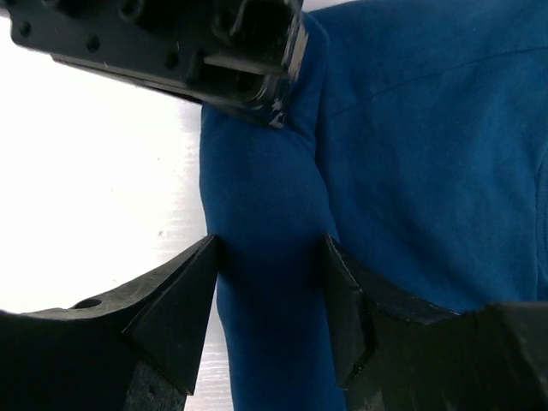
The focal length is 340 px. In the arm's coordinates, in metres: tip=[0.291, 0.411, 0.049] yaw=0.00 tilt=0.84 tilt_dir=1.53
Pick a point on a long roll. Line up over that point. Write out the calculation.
Long roll: at (270, 197)
Going straight down, the gripper lands at: (268, 245)
Offset right in the picture ≈ 0.000 m
Offset up in the picture ≈ 0.021 m
Picture right, in the arm's axes = (cos(yaw), sin(yaw)) = (cos(0.00), sin(0.00)) = (1.000, 0.000)
Picture up, in the arm's axes = (-sin(yaw), cos(yaw)) = (0.000, 1.000)
Move = offset right × picture right + offset up × picture up = 0.000 × (1.000, 0.000) + 0.021 × (0.000, 1.000) = (0.000, 0.021) m
Goal = tip + move = (0.291, 0.411) + (0.000, 0.021) = (0.291, 0.432) m
Distance to move = √(0.000² + 0.021²) = 0.021 m
Lined up before moving (within 0.02 m)? 0.021 ≥ 0.02, so no
